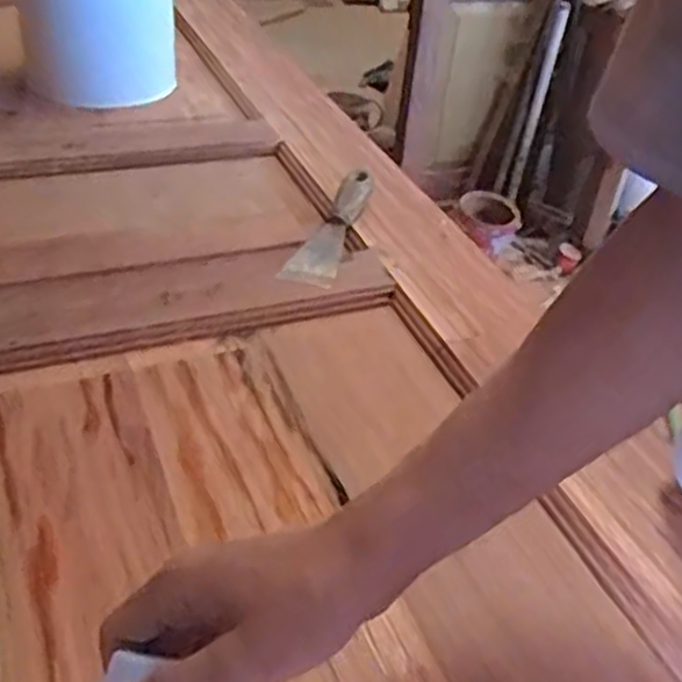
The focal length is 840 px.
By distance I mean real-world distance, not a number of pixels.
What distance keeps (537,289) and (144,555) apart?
217.5 cm

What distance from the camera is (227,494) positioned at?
1.709 feet

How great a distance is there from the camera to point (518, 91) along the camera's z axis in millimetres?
2590

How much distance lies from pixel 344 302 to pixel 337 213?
12.7 centimetres

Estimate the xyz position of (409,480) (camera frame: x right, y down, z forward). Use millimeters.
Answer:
(30, 61, 370)

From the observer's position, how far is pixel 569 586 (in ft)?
1.60

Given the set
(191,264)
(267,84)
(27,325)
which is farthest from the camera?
(267,84)

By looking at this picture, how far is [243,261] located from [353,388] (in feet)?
0.49

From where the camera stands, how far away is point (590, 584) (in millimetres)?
486

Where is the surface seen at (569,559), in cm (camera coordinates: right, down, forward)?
(13.7, 13.0, 49.9)

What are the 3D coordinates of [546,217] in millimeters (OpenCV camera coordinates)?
(653, -391, 2631)

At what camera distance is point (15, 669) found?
42.5 centimetres

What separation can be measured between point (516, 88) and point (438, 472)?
2427 mm

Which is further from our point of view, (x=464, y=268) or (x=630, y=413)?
(x=464, y=268)

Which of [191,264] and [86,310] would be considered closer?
[86,310]

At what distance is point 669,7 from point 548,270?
2.33m

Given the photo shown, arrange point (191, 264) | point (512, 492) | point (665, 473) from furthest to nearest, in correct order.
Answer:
point (191, 264) → point (665, 473) → point (512, 492)

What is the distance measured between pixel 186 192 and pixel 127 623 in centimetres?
56.5

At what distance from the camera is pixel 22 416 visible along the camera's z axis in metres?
0.57

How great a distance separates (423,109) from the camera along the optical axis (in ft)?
8.64

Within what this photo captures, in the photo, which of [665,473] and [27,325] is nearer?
[665,473]

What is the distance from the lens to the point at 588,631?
0.46 metres

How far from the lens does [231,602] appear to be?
354 millimetres
